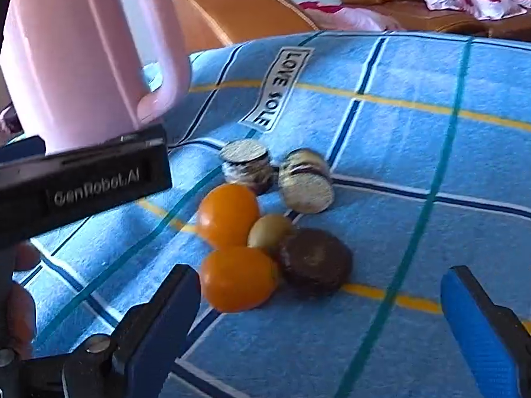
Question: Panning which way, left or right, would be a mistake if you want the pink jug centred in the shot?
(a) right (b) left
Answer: a

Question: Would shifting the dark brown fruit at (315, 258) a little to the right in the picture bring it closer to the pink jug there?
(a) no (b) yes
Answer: a

